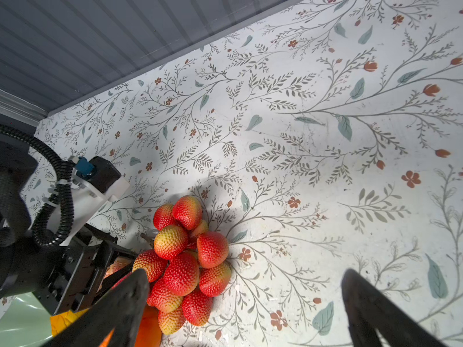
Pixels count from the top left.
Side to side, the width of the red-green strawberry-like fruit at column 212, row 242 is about 3.5 centimetres.
